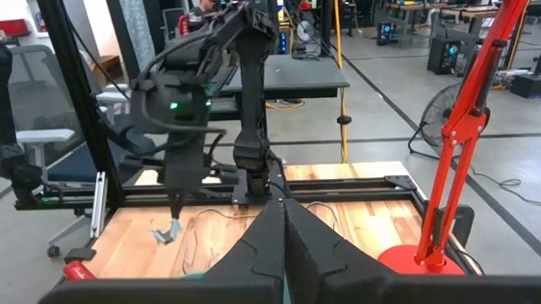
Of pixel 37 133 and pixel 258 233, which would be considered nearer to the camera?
pixel 258 233

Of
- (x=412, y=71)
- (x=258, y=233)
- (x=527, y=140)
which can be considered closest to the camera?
(x=258, y=233)

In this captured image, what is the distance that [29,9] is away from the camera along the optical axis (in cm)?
459.5

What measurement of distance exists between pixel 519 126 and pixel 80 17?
609.4cm

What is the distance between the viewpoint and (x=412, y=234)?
2.164 feet

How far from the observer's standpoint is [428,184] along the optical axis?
2.397m

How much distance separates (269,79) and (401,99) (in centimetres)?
329.9

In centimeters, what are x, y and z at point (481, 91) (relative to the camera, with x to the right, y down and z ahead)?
(24.9, -7.1, 38.0)

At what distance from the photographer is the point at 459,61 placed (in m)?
4.961

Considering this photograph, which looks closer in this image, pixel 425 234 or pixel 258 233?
pixel 258 233

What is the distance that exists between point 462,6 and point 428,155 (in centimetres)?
392.9

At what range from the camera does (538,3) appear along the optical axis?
3.706m

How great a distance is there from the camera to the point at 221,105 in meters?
1.274

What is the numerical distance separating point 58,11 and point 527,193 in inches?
110.36

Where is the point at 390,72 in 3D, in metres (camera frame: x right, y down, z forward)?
(1.987, -1.318, 5.308)

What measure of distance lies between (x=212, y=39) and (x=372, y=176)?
57.3 centimetres

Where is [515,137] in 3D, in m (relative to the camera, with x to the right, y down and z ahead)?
(2.285, -0.137, 3.013)

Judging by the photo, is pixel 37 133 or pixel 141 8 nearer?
pixel 37 133

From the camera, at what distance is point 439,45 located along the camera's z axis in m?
5.014

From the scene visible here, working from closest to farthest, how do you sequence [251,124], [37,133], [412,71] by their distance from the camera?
1. [251,124]
2. [37,133]
3. [412,71]

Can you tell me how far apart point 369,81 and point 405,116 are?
5.217 ft

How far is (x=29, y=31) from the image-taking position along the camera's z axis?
4646 mm

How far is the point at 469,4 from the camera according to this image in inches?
210.40
